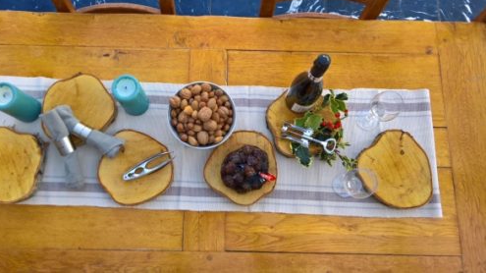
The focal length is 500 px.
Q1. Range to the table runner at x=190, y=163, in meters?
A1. ~1.44 m

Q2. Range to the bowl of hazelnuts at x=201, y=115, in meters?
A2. ~1.32 m

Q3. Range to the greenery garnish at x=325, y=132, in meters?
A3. ~1.39 m

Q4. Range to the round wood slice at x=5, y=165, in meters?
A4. ~1.39 m

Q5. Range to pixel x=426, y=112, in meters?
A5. ~1.49 m

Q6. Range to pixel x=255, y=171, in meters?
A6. ~1.33 m

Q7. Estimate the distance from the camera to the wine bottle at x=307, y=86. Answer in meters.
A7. ~1.37 m

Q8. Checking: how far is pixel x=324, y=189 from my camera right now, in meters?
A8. ~1.43 m

